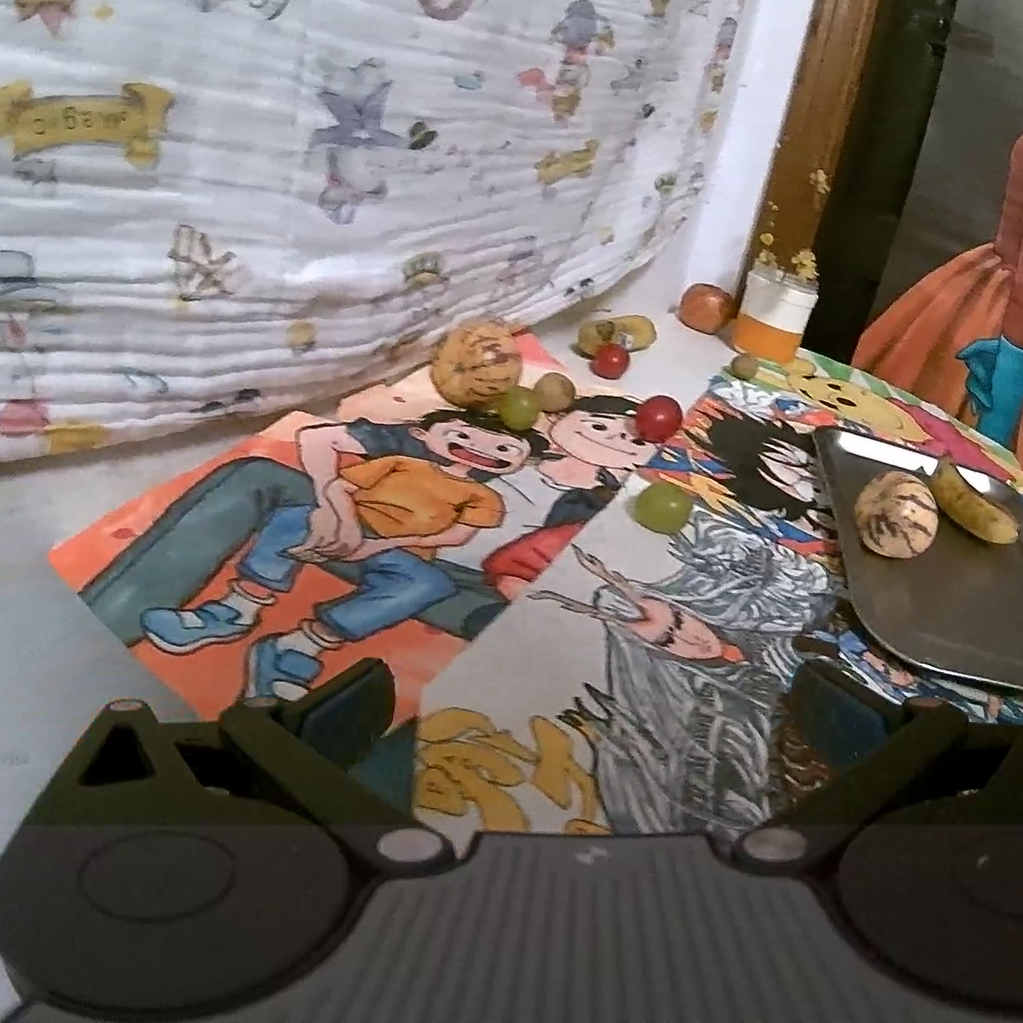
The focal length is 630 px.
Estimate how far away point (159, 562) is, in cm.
18.9
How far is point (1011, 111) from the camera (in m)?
0.635
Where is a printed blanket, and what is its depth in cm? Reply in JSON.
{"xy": [294, 143], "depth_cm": 19.3}
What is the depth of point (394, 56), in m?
0.205
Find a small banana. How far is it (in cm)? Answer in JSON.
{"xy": [975, 505], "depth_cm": 39.4}
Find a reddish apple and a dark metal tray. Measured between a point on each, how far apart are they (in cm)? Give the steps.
Reddish apple: pixel (707, 306), depth: about 70.3 cm
Dark metal tray: pixel (990, 604), depth: about 32.6 cm
Offset across the image: about 32.1 cm
Depth offset = 70.3 - 32.6 = 37.7 cm
Distance = sqrt(offset across the image^2 + depth offset^2) = sqrt(32.1^2 + 37.7^2) = 49.5 cm
